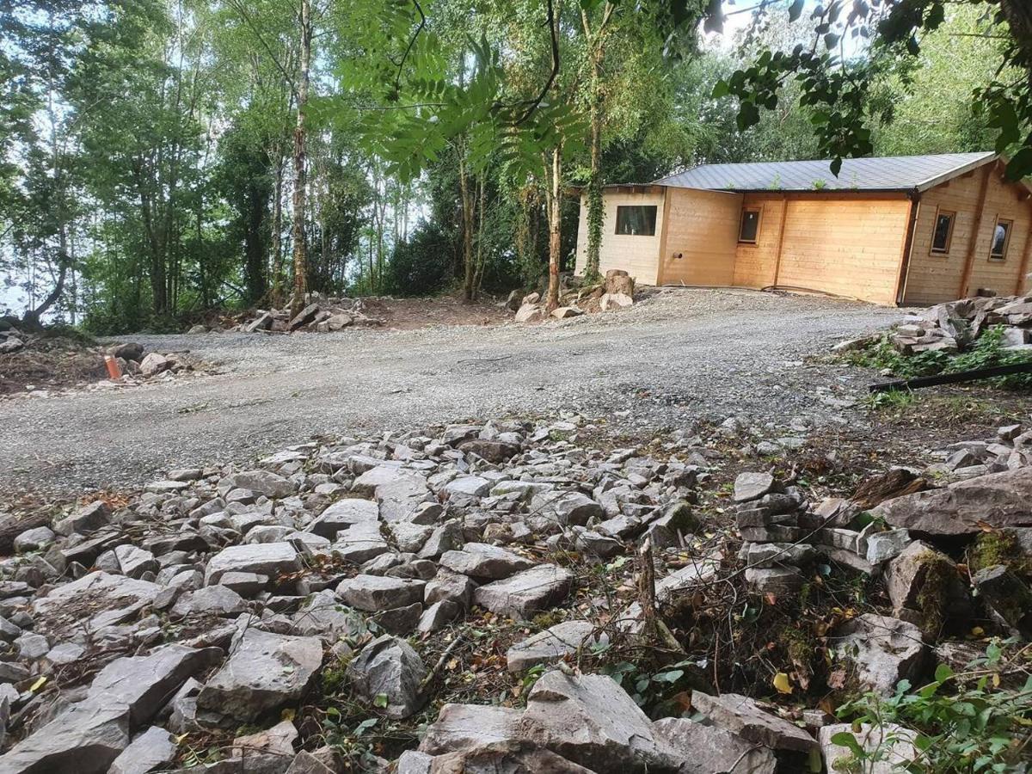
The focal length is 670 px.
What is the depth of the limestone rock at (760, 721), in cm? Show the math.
Edges: (692, 693), (819, 749)
Real span ≈ 36.8 cm
Span in the image = sqrt((819 - 692)^2 + (749 - 693)^2) = 139 px
Distance from the camera = focal length * real span / span in the image = 670 * 36.8 / 139 = 177.4 cm
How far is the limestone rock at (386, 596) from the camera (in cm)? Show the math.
Edges: (335, 591), (423, 598)
Real span ≈ 37.6 cm
Span in the image = sqrt((423 - 335)^2 + (598 - 591)^2) = 88 px
Distance from the camera = focal length * real span / span in the image = 670 * 37.6 / 88 = 286.3 cm
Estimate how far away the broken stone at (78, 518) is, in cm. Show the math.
Edges: (56, 532), (109, 508)
Real span ≈ 34.5 cm
Span in the image = sqrt((109 - 56)^2 + (532 - 508)^2) = 58 px
Distance from the camera = focal length * real span / span in the image = 670 * 34.5 / 58 = 398.5 cm
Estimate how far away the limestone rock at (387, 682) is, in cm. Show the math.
Edges: (360, 651), (417, 709)
Real span ≈ 27.2 cm
Span in the image = sqrt((417 - 360)^2 + (709 - 651)^2) = 81 px
Distance from the camera = focal length * real span / span in the image = 670 * 27.2 / 81 = 225.0 cm
